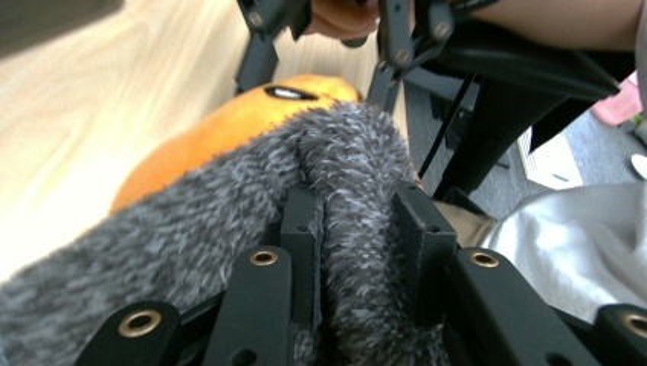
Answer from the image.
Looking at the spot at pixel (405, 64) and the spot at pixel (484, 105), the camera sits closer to the spot at pixel (405, 64).
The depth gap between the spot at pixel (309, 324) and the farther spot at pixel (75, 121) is twelve centimetres.
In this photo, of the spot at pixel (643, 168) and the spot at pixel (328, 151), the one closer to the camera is the spot at pixel (328, 151).
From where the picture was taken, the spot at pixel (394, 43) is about fifteen centimetres away.
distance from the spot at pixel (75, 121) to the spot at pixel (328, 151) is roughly nineteen centimetres
